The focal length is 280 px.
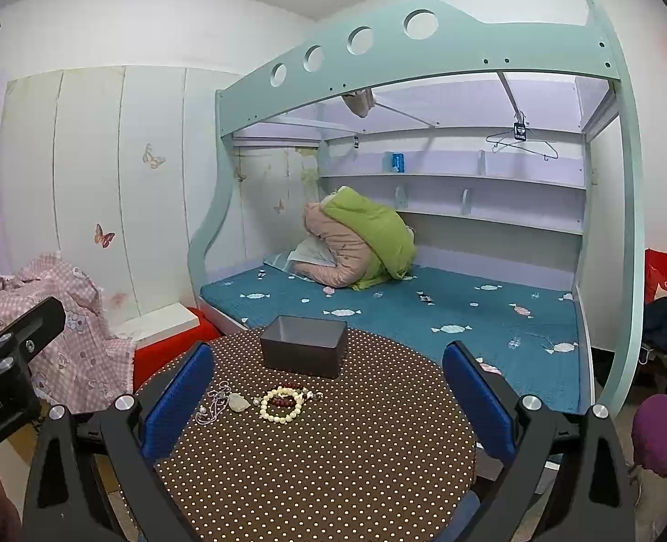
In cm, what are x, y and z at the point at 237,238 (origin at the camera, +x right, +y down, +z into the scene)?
(-63.3, -21.6, 179.8)

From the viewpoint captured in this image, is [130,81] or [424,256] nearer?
[130,81]

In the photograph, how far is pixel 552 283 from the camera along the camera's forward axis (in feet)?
4.28

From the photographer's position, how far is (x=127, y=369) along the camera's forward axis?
1.00m

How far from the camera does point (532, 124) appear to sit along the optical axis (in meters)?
1.13

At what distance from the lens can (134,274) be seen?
131.1cm

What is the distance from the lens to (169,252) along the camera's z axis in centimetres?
146.0

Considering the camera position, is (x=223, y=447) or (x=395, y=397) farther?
(x=395, y=397)

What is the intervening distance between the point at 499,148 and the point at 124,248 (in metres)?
2.19

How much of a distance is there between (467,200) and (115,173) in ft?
6.51

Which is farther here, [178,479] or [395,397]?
[395,397]

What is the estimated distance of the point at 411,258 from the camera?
163.0cm

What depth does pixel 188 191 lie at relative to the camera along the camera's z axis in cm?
147.3

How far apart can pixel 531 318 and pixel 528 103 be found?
116.8cm

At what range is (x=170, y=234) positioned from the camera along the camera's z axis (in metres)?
1.44

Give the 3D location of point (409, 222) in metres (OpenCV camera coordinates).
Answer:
(0.516, -0.331, 1.870)

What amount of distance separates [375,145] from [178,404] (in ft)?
6.78

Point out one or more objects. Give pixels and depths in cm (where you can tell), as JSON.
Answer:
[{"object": "dark red bead bracelet", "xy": [289, 401]}, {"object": "brown polka-dot cloth", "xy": [320, 470], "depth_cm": 29.5}, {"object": "silver chain necklace", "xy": [213, 406]}, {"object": "dark open box", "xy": [305, 346], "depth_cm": 46.8}, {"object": "bunk bed", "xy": [421, 305], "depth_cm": 134.2}, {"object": "pale stone pendant", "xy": [238, 402], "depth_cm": 40.5}]
